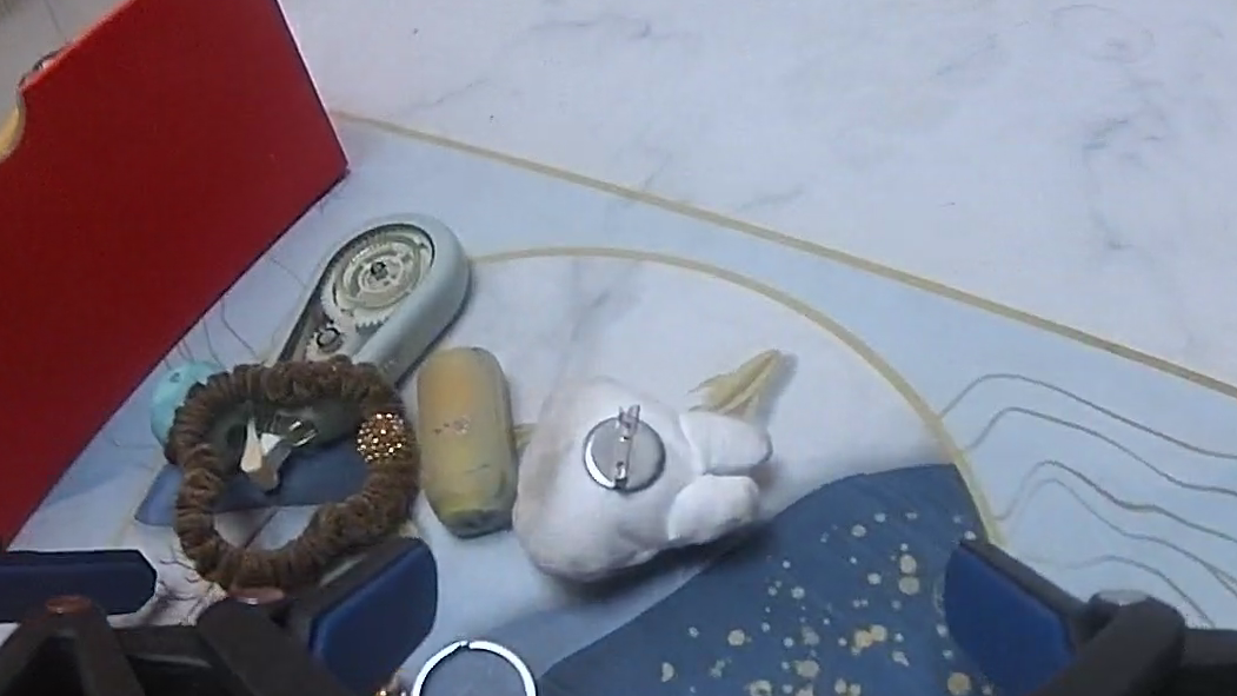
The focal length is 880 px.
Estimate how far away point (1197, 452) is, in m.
0.201
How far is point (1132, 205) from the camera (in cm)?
25.8
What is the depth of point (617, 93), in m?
0.321
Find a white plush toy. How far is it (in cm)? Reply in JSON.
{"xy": [627, 475], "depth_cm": 18.8}
